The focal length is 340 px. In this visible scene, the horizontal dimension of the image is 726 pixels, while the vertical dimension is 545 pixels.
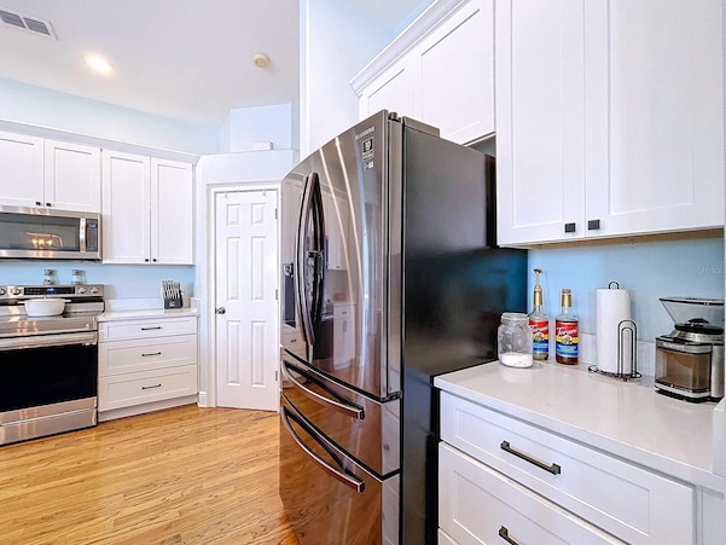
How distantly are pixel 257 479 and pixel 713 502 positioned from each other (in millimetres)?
2110

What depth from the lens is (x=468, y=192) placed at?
1.32m

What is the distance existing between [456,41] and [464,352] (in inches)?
52.0

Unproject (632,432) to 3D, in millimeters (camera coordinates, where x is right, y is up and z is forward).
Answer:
(579, -343, 749)

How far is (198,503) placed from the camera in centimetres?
185

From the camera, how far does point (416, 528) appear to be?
1073 mm

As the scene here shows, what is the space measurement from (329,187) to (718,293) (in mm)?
1284

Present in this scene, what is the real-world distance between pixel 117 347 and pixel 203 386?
0.83m

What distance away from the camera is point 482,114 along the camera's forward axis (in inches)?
54.9

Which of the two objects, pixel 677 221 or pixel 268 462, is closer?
pixel 677 221

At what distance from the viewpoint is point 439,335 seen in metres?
1.18

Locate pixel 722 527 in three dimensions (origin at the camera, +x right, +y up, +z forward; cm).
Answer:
(62, -44, 60)

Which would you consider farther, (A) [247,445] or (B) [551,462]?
(A) [247,445]

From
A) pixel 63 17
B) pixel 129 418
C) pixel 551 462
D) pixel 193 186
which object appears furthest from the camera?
pixel 193 186

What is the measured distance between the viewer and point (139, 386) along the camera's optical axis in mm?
3003

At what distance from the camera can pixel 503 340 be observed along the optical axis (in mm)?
1353

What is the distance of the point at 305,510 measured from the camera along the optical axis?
1439mm

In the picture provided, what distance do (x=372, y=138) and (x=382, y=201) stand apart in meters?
0.21

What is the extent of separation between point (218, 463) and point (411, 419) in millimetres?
1804

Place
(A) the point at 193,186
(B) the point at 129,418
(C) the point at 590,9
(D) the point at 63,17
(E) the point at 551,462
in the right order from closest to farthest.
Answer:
(E) the point at 551,462 → (C) the point at 590,9 → (D) the point at 63,17 → (B) the point at 129,418 → (A) the point at 193,186

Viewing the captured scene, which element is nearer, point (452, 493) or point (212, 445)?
point (452, 493)

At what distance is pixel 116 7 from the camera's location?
2194 millimetres

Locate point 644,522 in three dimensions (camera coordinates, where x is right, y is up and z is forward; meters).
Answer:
(0.54, -0.48, 0.68)
